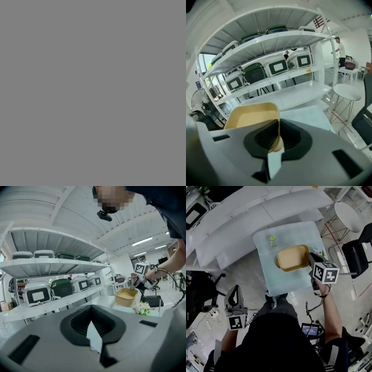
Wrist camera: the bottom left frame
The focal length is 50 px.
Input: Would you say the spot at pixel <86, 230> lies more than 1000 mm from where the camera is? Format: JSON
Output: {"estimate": true}
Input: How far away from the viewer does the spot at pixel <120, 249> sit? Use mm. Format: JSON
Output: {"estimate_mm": 3366}
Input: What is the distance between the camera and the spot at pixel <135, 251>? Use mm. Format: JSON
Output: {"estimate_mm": 4145}
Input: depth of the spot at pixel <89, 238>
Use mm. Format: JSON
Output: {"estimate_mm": 1839}
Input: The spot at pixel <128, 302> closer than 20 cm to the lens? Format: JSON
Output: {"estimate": false}
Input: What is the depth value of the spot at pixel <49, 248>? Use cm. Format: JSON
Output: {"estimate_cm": 69.1}
